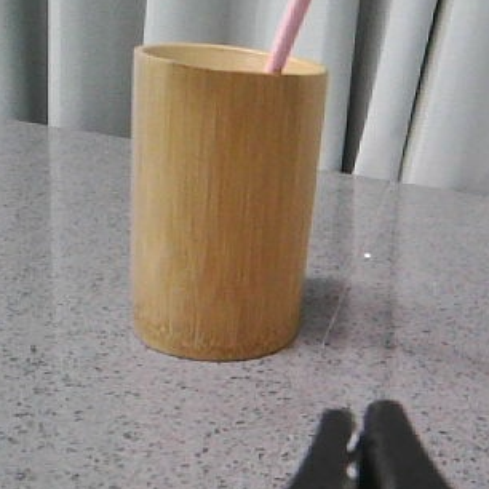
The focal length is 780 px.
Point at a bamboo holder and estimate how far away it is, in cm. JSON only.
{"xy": [227, 133], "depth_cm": 31.0}
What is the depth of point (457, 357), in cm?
38.5
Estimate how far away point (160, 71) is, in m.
0.31
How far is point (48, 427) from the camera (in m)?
0.29
